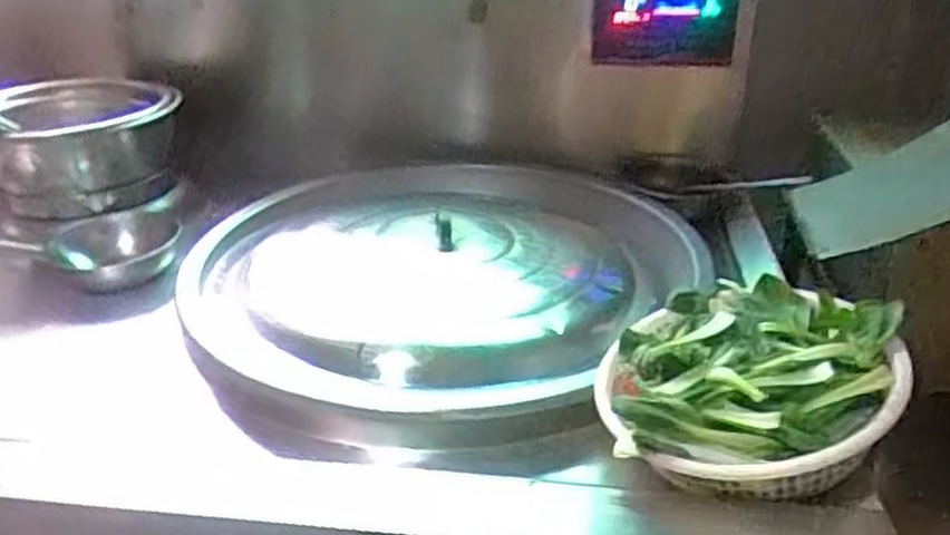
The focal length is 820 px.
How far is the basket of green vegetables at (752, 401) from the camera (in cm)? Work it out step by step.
Edge pixels: (593, 389), (913, 389)
Physical span: about 34.9 cm
Apparent span = 913 - 593 = 320 px
Depth = focal length * physical span / apparent span = 820 * 34.9 / 320 = 89.4 cm
